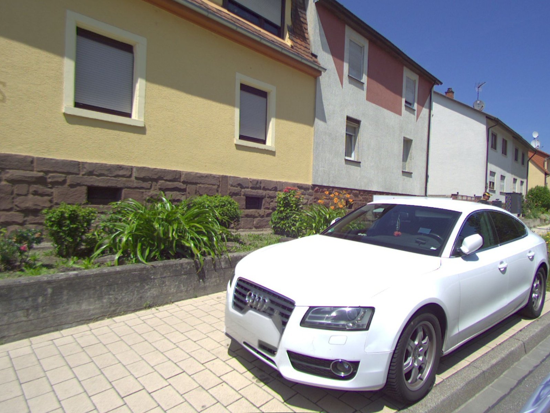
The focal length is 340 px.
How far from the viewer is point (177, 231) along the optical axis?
16.3 ft

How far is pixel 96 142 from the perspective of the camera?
6.29m

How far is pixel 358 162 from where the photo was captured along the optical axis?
12.1 metres

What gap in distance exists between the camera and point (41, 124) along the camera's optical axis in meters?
5.71

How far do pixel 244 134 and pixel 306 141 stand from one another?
221 cm

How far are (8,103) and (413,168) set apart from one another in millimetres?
14271

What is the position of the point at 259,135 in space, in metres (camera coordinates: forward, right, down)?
(9.19, -0.40, -1.85)

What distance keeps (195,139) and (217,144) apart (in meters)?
0.57

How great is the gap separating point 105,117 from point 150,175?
4.22ft

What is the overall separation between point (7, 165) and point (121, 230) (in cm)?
232

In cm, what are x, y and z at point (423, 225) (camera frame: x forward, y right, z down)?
(435, 192, 23)

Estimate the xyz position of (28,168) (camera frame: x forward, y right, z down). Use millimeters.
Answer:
(5582, -3917, -585)

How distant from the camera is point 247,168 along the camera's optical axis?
8.71m

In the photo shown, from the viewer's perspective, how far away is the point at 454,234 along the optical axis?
3.03m

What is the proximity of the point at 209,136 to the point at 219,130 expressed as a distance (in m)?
0.30

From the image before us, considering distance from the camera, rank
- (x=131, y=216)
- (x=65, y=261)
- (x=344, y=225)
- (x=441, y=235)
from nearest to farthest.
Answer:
1. (x=441, y=235)
2. (x=344, y=225)
3. (x=131, y=216)
4. (x=65, y=261)

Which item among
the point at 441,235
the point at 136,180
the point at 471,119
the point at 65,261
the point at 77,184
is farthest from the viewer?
the point at 471,119

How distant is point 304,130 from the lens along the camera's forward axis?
10.2 metres

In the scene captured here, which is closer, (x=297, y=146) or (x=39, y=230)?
(x=39, y=230)

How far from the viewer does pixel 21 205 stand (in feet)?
18.1

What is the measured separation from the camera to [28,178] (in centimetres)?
557

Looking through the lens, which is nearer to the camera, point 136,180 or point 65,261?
point 65,261
